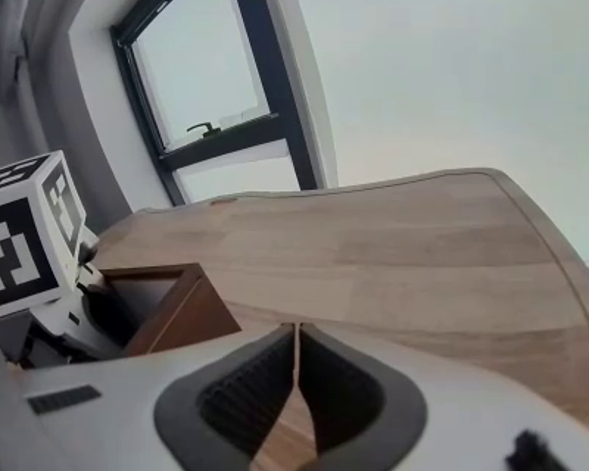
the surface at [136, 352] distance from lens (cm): 12
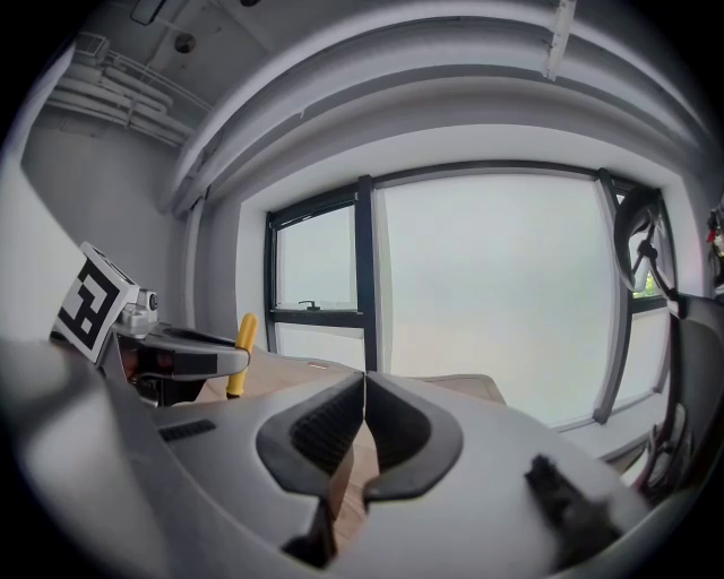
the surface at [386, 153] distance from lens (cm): 78
